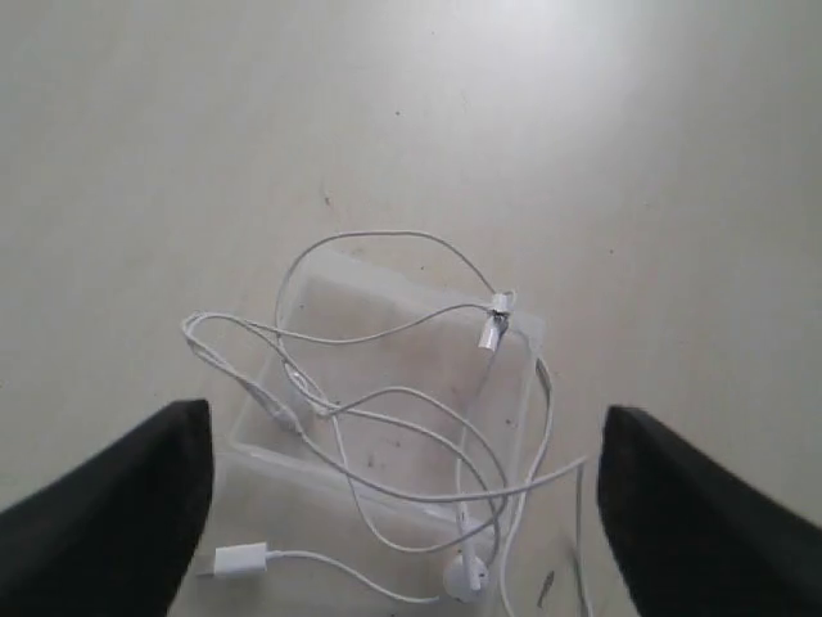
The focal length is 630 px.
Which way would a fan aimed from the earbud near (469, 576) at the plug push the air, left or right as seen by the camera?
left
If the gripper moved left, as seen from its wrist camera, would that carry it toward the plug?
yes
